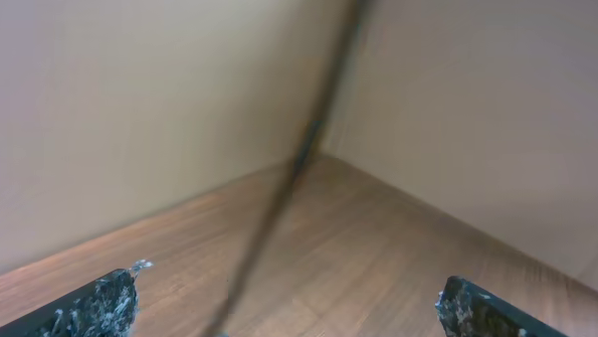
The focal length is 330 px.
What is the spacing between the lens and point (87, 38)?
0.383 metres

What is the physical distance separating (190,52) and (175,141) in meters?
0.149

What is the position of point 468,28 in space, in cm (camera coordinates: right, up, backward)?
(35.0, 28.7, -67.7)

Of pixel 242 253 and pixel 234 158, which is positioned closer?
pixel 242 253

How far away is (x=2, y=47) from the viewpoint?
0.327m

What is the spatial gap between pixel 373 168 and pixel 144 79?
2.052ft

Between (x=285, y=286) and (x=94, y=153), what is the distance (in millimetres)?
342

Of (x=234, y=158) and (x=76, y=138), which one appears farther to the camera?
(x=234, y=158)

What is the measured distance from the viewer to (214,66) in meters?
0.548

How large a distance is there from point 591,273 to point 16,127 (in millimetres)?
988

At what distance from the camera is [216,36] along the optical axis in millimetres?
524

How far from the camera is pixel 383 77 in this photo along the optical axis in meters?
0.818

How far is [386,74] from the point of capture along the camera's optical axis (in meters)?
0.810

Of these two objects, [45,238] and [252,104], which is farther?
[252,104]

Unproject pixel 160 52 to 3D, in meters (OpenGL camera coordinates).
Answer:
(-0.198, 0.165, -0.463)

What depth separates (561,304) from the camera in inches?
23.79

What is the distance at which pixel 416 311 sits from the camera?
20.39 inches

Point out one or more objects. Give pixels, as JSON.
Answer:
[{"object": "blurred cable strand", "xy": [287, 188]}]
